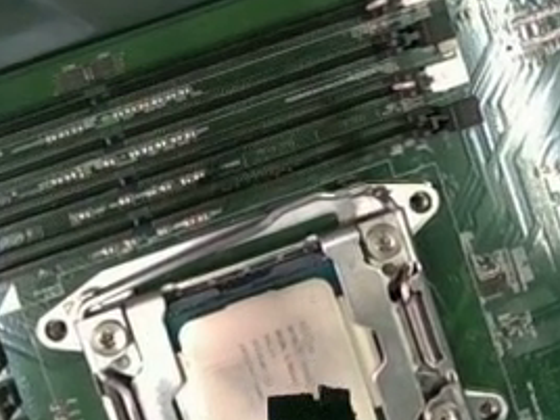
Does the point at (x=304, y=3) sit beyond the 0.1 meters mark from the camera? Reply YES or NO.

YES.

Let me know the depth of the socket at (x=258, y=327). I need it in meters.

Around 0.201 meters.

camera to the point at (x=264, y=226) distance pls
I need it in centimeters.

Around 20.4 centimeters.

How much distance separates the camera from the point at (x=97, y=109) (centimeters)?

Around 19.8 centimeters.

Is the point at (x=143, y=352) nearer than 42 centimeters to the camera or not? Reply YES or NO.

YES.

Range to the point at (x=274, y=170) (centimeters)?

Around 20.3 centimeters.

